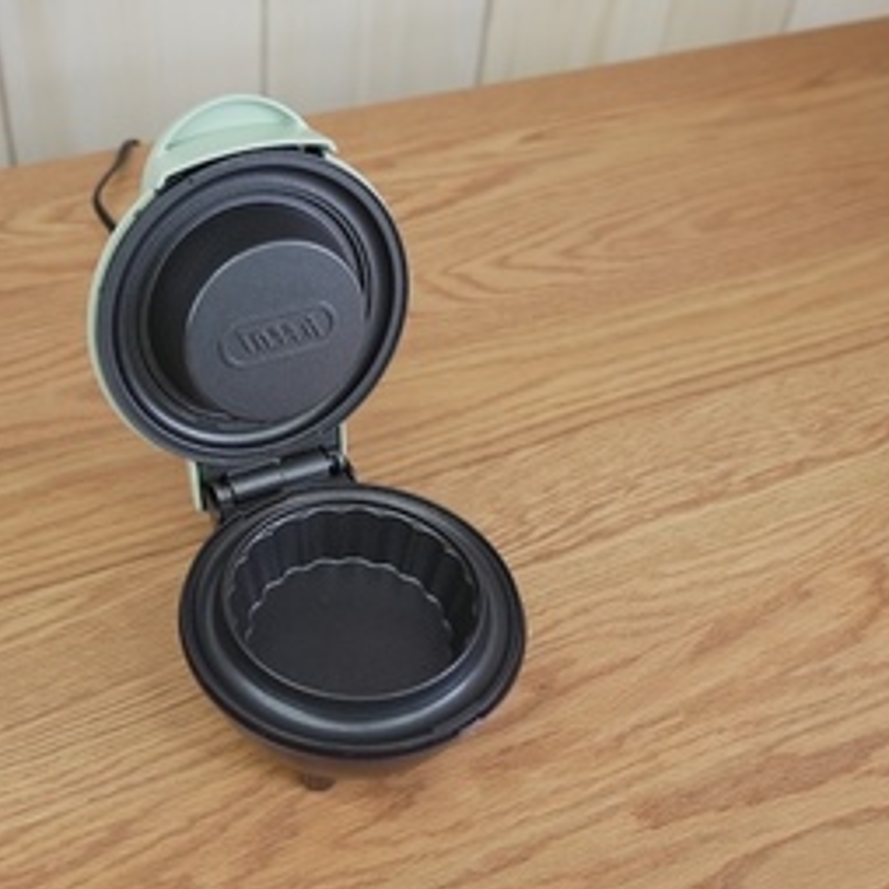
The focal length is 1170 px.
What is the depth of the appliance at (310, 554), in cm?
44.2
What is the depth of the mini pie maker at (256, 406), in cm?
44.2
